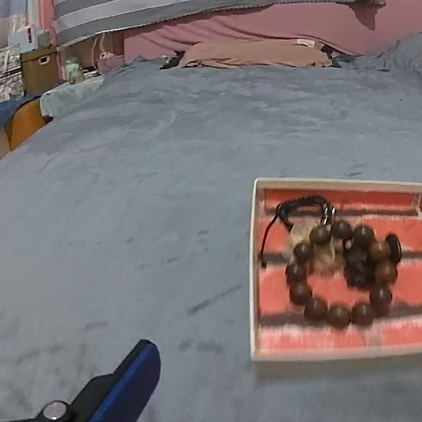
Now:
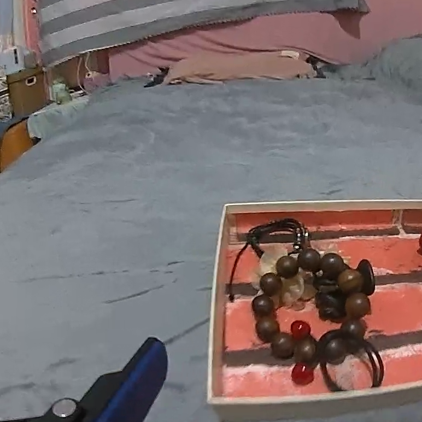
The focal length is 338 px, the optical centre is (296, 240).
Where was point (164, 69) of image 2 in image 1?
[180, 52]
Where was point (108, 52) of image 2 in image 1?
[123, 33]
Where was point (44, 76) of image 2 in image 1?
[57, 56]
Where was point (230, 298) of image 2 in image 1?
[262, 266]
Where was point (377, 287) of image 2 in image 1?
[402, 261]
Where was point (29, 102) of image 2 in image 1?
[41, 81]
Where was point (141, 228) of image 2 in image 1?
[169, 200]
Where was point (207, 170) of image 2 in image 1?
[232, 149]
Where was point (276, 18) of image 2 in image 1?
[293, 7]
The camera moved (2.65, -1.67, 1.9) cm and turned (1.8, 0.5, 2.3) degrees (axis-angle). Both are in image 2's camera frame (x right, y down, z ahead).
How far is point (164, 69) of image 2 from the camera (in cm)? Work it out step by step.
Match in image 1: (180, 52)
Lens distortion: too large to triangulate
Estimated depth: about 146.2 cm
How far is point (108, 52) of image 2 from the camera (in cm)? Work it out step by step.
Match in image 1: (123, 33)
Lens distortion: too large to triangulate
Estimated depth: about 137.1 cm
